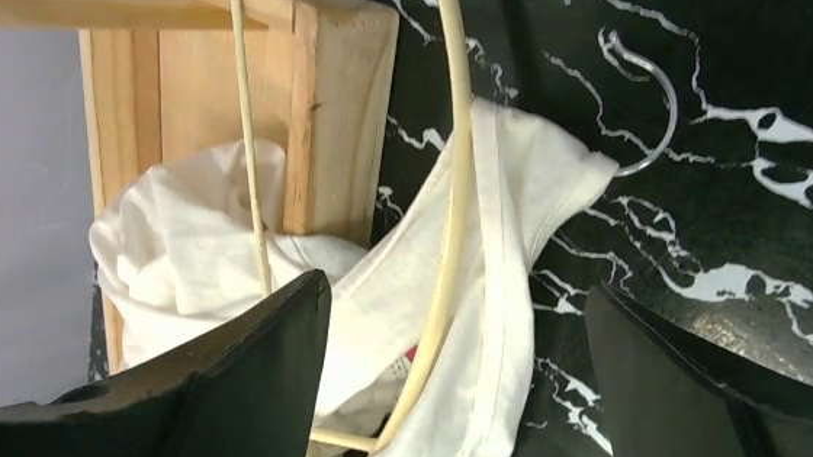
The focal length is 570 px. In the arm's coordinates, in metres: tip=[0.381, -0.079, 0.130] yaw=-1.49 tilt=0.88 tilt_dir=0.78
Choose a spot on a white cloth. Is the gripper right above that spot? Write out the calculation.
White cloth: at (172, 243)
Spot straight below the gripper: (622, 217)
Error right in the image ≈ -0.192 m
Error up in the image ≈ -0.021 m
Image right, in the arm's axes = (cos(yaw), sin(yaw)) = (cos(-1.49), sin(-1.49)) = (0.081, -0.997)
Image up, in the arm's axes = (-sin(yaw), cos(yaw)) = (0.997, 0.081)
Move = error right × image right + error up × image up = -0.192 × (0.081, -0.997) + (-0.021) × (0.997, 0.081) = (-0.036, 0.190) m
New position = tip + move = (0.381, -0.079) + (-0.036, 0.190) = (0.345, 0.111) m
Length of the move = √((-0.036)² + 0.190²) = 0.193 m
Lined up (within 0.02 m)? 0.193 ≥ 0.02, so no
